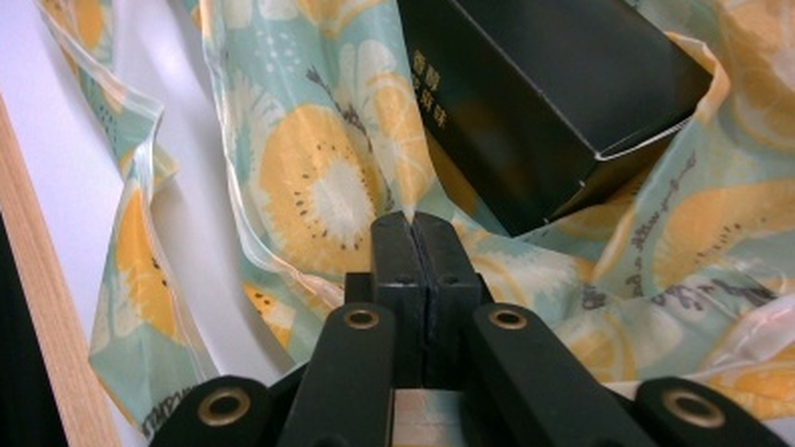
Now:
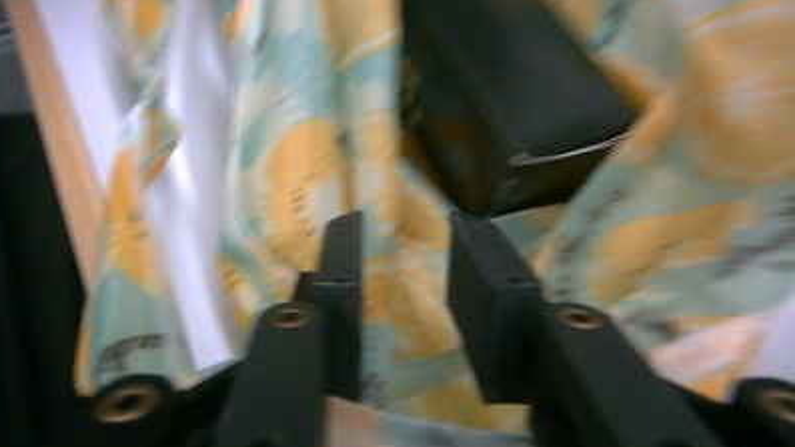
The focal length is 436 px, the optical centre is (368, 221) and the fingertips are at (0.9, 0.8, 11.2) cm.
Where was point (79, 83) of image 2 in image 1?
[18, 97]
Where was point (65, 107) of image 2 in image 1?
[4, 126]
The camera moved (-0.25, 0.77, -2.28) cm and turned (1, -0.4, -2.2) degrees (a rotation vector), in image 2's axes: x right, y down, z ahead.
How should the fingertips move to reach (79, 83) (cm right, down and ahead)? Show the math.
In image 1: (18, 97)
Lens distortion: small
With the camera's turn undone = (18, 97) rotated by (-1, 0.4, 2.2) degrees = (30, 93)
Disparity in x = 30 - 79 = -49 px
Pixels from centre = 30 - 368 = -338 px
Depth = (focal length * move right - pixels from centre * move ahead) / disparity = (436 * (-0.25) - (-338) * (-2.28)) / (-49) = (-109 - 770.64) / (-49) = -879.64 / (-49) = 18.0 cm
Right of the camera: about -12.1 cm
Down from the camera: about -5.8 cm
From the fingertips = (right, down, depth) - fingertips = (-12.1, -5.8, 18.0) - (0.9, 0.8, 11.2) = (-13.0, -6.6, 6.8) cm
Is that point where the fingertips would close? no
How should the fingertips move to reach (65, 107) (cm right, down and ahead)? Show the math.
In image 1: (4, 126)
Lens distortion: small
With the camera's turn undone = (4, 126) rotated by (-1, 0.4, 2.2) degrees = (14, 121)
Disparity in x = 14 - 65 = -51 px
Pixels from centre = 14 - 368 = -354 px
Depth = (focal length * move right - pixels from centre * move ahead) / disparity = (436 * (-0.25) - (-354) * (-2.28)) / (-51) = (-109 - 807.12) / (-51) = -916.12 / (-51) = 18.0 cm
Right of the camera: about -12.7 cm
Down from the camera: about -4.8 cm
From the fingertips = (right, down, depth) - fingertips = (-12.7, -4.8, 18.0) - (0.9, 0.8, 11.2) = (-13.6, -5.6, 6.8) cm
Is that point where the fingertips would close? no
